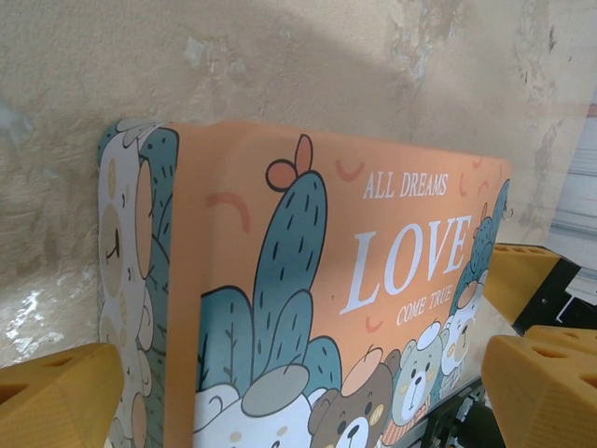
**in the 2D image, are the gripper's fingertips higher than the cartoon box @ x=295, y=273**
no

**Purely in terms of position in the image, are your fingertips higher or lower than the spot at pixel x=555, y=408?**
higher

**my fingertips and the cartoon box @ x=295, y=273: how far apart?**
roughly 2.4 cm

